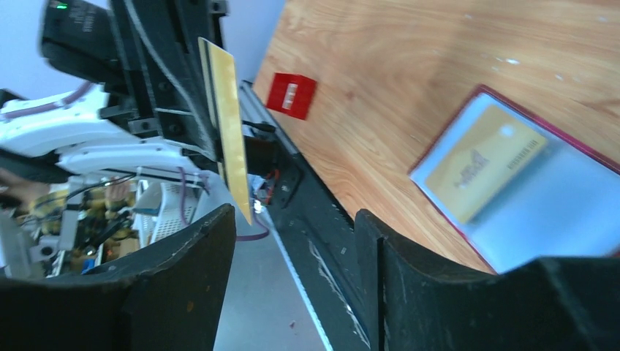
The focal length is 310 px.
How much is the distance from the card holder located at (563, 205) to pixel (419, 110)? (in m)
Approximately 0.152 metres.
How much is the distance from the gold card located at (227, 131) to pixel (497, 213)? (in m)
Approximately 0.204 metres.
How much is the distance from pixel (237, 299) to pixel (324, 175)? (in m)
Approximately 0.321 metres.
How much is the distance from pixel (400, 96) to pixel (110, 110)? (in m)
Approximately 0.317 metres.
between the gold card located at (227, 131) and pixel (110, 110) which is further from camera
Looks like pixel (110, 110).
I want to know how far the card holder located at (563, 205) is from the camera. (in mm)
It's roughly 205 millimetres from the lens.
